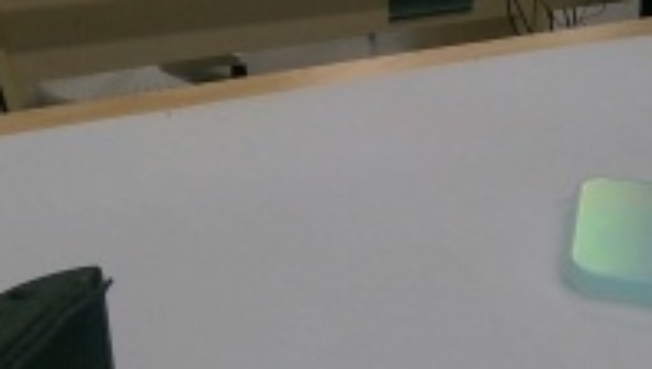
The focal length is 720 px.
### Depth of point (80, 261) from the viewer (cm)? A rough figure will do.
Depth: 29 cm.

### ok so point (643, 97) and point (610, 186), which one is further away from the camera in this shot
Point (643, 97) is farther.

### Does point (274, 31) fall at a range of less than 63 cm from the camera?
No

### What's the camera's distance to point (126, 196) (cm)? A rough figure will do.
Close to 33 cm.

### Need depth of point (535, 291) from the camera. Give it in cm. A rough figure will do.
About 25 cm.

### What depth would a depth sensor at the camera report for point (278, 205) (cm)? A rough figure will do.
The depth is 32 cm.

